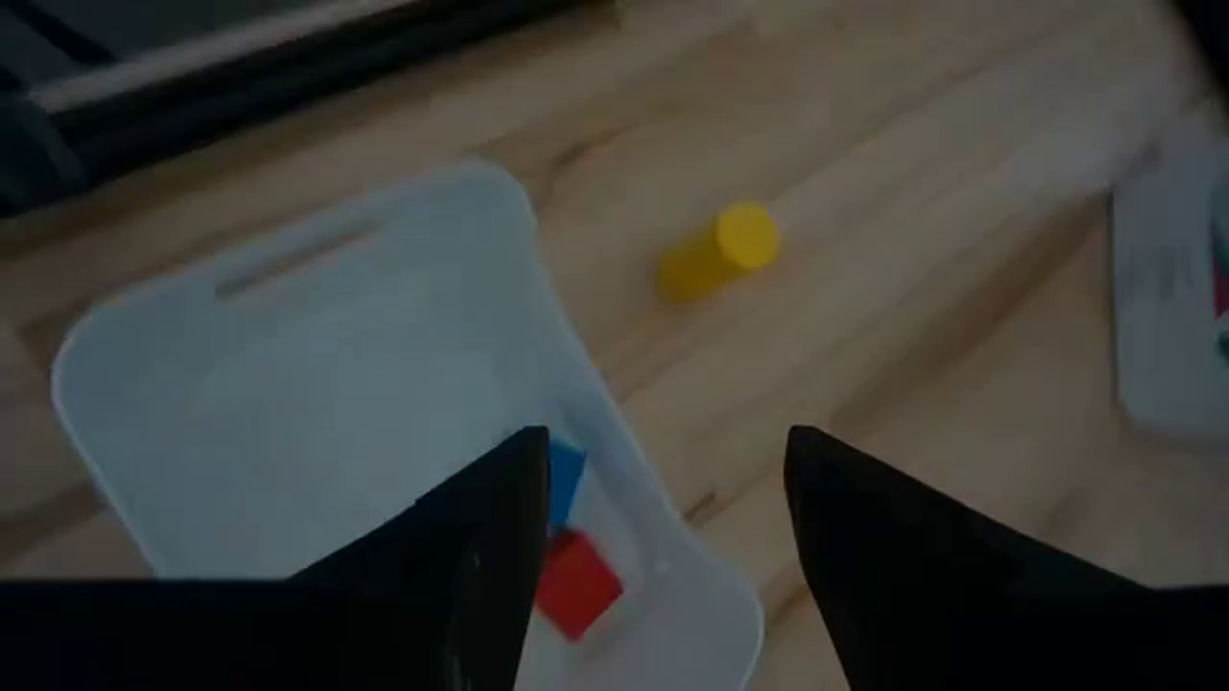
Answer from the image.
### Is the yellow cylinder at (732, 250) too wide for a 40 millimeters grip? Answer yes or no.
no

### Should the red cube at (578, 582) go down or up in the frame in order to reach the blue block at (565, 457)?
up

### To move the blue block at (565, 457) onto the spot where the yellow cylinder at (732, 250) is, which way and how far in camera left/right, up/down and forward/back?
right by 68 millimeters / up by 83 millimeters / forward by 18 millimeters

